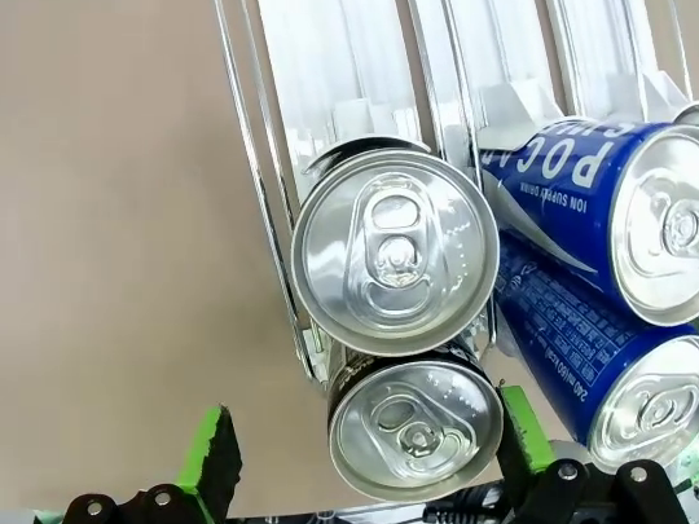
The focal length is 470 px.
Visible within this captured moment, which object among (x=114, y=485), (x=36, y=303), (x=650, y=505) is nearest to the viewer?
(x=650, y=505)

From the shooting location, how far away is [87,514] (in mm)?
84

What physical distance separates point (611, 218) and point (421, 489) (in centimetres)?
9.8

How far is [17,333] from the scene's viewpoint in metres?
0.249

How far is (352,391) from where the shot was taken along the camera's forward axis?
4.88 inches

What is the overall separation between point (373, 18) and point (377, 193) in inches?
5.42

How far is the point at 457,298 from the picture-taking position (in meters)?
0.116

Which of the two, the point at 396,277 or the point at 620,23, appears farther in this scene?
the point at 620,23

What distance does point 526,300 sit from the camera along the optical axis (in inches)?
6.64

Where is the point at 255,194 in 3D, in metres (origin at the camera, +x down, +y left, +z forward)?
(-0.034, 0.047, 0.232)

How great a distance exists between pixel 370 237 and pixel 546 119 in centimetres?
10.5

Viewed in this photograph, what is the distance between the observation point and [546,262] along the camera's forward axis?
0.177 m

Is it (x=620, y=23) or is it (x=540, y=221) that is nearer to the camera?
(x=540, y=221)

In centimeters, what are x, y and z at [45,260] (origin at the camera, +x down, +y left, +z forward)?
(-0.1, 17.8, 23.6)

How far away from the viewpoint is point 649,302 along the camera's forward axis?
0.103m

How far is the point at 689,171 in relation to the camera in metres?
0.095

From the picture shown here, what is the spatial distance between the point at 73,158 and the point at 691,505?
77.5 centimetres

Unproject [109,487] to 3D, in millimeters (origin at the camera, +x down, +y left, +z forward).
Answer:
(165, 174, 284)

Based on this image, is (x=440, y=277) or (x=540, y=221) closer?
(x=440, y=277)

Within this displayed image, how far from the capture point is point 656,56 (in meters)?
0.216

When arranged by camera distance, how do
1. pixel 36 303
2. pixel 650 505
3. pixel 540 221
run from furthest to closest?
pixel 36 303, pixel 540 221, pixel 650 505

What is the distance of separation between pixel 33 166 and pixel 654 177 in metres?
0.284

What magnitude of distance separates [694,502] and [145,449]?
668 millimetres
